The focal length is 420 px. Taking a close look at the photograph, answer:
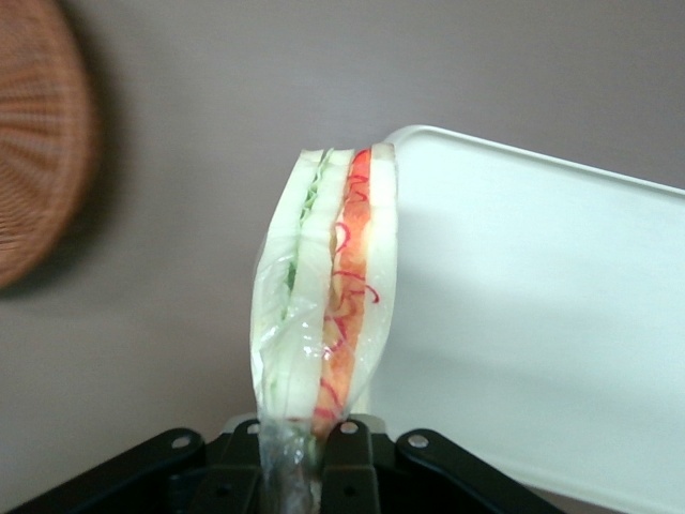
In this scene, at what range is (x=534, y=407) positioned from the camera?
35.0cm

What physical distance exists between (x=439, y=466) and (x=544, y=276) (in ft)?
0.90

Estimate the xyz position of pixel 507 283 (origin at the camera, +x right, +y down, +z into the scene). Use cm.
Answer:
(13.2, 1.7, 33.6)

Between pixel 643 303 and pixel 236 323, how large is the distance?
0.34 meters

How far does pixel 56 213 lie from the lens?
0.30 meters

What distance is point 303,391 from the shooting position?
0.385 feet

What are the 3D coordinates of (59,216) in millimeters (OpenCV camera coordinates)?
(-209, -33, 302)

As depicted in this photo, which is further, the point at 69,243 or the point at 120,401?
the point at 120,401

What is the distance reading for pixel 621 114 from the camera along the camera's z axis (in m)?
0.31

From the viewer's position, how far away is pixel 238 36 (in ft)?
1.07

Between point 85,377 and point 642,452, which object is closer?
point 642,452

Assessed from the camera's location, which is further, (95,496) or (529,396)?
(529,396)

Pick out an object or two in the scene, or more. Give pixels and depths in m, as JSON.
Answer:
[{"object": "basket", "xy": [37, 138], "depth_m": 0.339}, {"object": "tray", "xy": [556, 321], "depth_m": 0.337}]

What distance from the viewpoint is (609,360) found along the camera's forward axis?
0.34 metres

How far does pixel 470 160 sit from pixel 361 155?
0.19m

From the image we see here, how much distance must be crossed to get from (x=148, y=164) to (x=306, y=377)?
0.982 feet

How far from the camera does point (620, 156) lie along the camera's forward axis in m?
0.31

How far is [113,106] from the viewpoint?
342 millimetres
